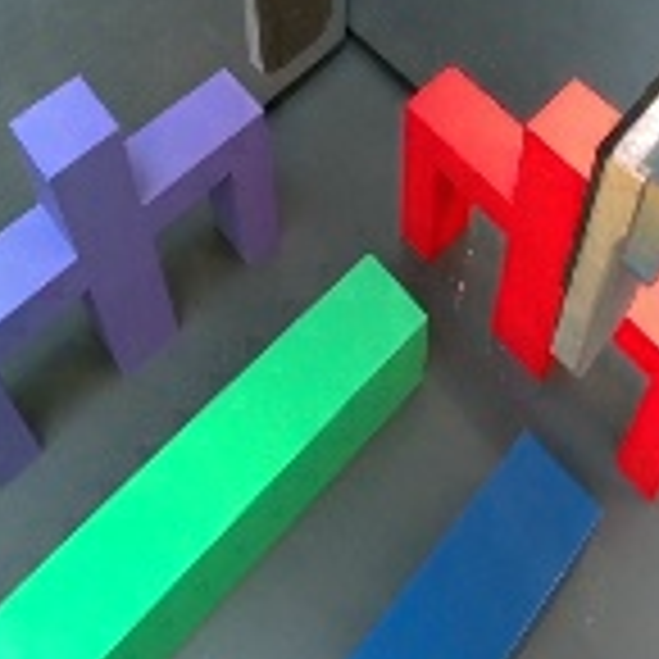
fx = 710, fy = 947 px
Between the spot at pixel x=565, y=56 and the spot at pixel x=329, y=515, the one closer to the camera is the spot at pixel x=329, y=515.
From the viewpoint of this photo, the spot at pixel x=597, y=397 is 32 centimeters away.
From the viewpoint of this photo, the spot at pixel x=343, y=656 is 28 centimeters away.
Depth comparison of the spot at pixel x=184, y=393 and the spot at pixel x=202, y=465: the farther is the spot at pixel x=184, y=393.
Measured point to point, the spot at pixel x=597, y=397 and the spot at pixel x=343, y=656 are 14 centimeters apart.
